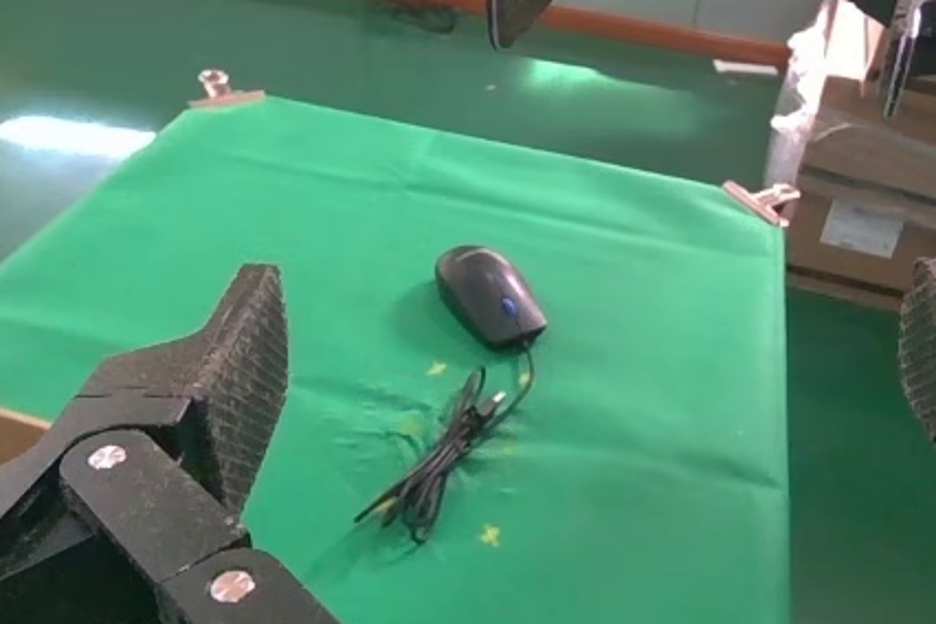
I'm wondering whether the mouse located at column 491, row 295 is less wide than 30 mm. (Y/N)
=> N.
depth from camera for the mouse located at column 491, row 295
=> I'd estimate 70.1 cm.
